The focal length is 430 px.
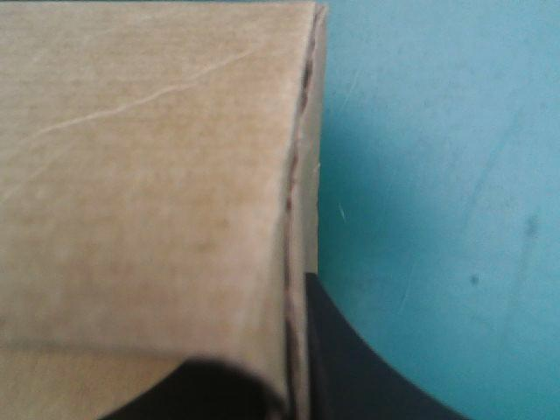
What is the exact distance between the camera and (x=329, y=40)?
23.1cm

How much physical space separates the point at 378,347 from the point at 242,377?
0.611 feet

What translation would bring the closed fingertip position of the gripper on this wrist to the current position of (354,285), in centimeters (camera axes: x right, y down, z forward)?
(4.0, 2.1, 11.6)

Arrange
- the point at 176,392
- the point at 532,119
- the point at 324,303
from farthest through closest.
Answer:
the point at 532,119, the point at 324,303, the point at 176,392

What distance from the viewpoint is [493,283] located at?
0.222 metres

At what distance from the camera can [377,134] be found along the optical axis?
0.230 metres

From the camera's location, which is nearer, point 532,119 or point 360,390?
point 360,390

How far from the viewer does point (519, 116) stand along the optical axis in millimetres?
214

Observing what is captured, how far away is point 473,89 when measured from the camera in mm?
218

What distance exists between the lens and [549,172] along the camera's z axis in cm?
21.3

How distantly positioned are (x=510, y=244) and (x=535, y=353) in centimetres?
5.6

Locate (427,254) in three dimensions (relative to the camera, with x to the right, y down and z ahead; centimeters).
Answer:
(7.8, 3.4, 22.9)

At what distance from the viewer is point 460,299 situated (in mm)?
226

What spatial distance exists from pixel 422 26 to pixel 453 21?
0.049 ft

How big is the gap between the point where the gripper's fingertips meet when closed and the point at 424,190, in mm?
132

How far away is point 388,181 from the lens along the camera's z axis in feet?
0.756

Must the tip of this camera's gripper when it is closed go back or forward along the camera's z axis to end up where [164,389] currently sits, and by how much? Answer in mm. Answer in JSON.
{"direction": "back", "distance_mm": 56}

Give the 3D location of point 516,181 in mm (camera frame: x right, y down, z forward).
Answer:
(118, -4, 216)

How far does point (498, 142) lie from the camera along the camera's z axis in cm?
21.7

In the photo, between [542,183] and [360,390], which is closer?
[360,390]

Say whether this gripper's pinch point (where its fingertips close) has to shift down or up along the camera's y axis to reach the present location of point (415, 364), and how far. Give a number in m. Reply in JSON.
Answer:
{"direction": "down", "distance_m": 0.062}

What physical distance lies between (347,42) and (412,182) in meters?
0.082

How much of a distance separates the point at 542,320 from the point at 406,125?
11.9cm

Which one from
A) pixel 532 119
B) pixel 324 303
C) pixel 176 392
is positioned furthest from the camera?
pixel 532 119

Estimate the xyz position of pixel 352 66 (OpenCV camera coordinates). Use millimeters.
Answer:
(39, -65, 230)

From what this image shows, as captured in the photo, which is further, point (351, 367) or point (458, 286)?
point (458, 286)

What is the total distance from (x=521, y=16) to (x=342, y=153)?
0.352 feet
